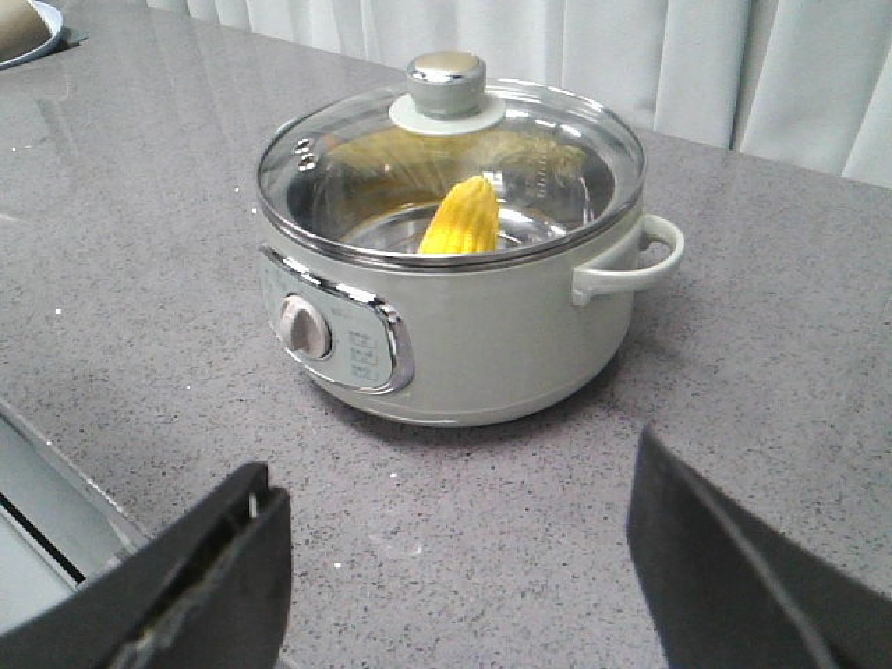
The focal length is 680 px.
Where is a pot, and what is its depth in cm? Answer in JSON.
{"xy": [450, 340], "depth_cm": 36.4}
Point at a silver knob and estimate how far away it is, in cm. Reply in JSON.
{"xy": [443, 80], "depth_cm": 38.2}
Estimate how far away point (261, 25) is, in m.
1.085
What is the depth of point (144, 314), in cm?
54.5
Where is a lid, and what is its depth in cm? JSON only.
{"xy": [438, 133], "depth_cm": 38.9}
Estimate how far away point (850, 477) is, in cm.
39.7
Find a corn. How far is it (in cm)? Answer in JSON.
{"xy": [463, 226], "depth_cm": 44.9}
